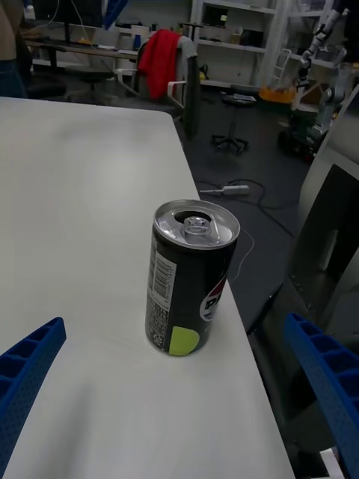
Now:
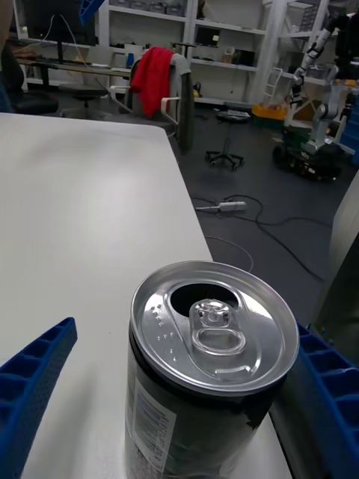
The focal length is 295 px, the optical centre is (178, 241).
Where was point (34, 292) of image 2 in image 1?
[75, 238]
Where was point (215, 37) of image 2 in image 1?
[222, 17]
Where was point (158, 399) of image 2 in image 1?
[167, 258]
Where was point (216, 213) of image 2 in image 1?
[220, 197]
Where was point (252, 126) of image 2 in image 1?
[258, 110]
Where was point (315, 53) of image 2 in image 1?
[324, 35]
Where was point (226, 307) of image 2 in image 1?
[204, 220]
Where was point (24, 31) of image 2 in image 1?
[29, 10]
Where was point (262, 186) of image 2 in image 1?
[266, 171]
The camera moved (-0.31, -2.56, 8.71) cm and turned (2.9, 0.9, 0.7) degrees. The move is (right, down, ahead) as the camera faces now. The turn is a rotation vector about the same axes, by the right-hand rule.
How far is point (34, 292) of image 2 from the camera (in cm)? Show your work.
In image 1: (75, 238)
Lens distortion: small
Corrected for the turn = (75, 238) rotated by (-2.9, -0.9, -0.7) degrees = (70, 254)
Disparity in y = 254 - 292 = -38 px
Pixels from centre = 254 - 241 = 13 px
Depth = (focal length · move down - pixels from centre · move ahead) / disparity = (295 · (-2.56) - 13 · 8.71) / (-38) = (-755.2 - 113.23) / (-38) = -868.43 / (-38) = 22.9 cm
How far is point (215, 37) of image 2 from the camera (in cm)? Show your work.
In image 1: (222, 17)
Lens distortion: small
Corrected for the turn = (222, 17) rotated by (-2.9, -0.9, -0.7) degrees = (213, 40)
Disparity in y = 40 - 37 = 3 px, too small to triangulate
Depth by eye ≈ 504.5 cm
